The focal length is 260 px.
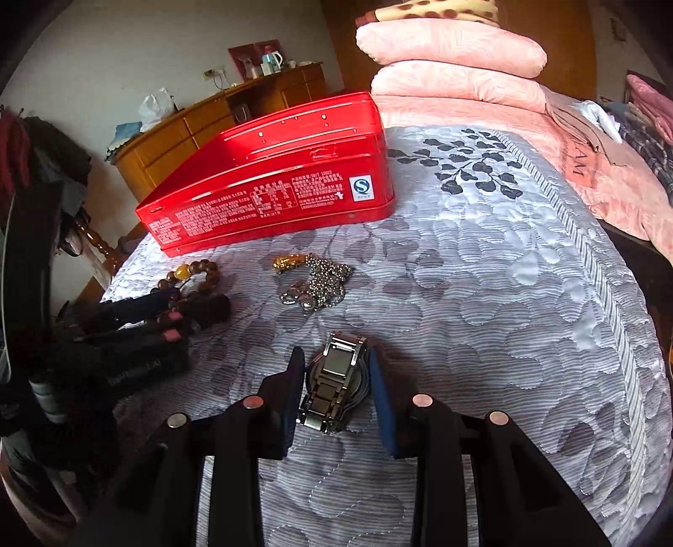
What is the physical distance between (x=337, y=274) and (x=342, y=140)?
88 mm

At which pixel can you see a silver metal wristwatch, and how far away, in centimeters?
(337, 374), 10.9 centimeters

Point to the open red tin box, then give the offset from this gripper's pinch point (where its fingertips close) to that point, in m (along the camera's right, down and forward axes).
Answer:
(274, 185), offset (-0.046, -0.110, 0.045)

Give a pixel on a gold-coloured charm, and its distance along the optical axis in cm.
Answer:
(287, 263), 17.8 cm

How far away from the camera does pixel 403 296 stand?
0.474 feet

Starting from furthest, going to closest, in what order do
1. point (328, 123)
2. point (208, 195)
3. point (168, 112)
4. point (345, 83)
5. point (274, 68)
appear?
point (345, 83), point (274, 68), point (168, 112), point (328, 123), point (208, 195)

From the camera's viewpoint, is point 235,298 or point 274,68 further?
point 274,68

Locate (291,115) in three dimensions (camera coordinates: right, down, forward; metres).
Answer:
(-0.067, -0.251, 0.315)

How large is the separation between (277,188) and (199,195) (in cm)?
6.9

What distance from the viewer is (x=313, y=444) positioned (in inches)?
4.06

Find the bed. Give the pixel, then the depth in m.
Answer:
[483, 295], 0.131 m

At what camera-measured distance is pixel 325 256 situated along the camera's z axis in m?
0.182

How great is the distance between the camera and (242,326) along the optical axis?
158 millimetres

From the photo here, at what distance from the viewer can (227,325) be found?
0.530ft

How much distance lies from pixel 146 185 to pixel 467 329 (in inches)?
67.74

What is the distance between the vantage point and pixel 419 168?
0.778 ft

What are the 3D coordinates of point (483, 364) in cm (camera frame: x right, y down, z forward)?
(7.2, 3.8, 10.8)

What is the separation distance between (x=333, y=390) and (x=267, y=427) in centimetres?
4.0

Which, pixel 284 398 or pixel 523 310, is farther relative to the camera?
pixel 523 310

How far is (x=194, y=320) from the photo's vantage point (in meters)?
0.129

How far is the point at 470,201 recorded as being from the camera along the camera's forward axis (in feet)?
0.614
